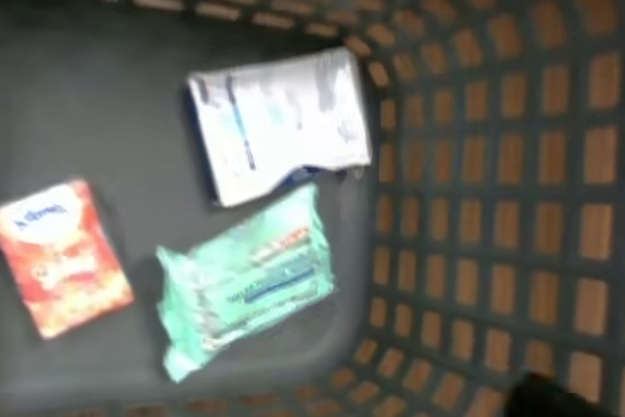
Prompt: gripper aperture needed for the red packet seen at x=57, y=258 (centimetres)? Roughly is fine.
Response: about 5 centimetres

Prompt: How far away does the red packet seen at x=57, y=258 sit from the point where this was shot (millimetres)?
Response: about 285 millimetres

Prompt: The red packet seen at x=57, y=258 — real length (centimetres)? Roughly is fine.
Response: about 7 centimetres

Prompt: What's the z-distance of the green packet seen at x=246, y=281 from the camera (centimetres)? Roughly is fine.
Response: about 33 centimetres

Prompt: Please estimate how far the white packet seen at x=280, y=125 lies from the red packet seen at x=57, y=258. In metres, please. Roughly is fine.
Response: about 0.15 metres

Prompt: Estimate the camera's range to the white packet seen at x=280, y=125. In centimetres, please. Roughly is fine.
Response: about 34 centimetres

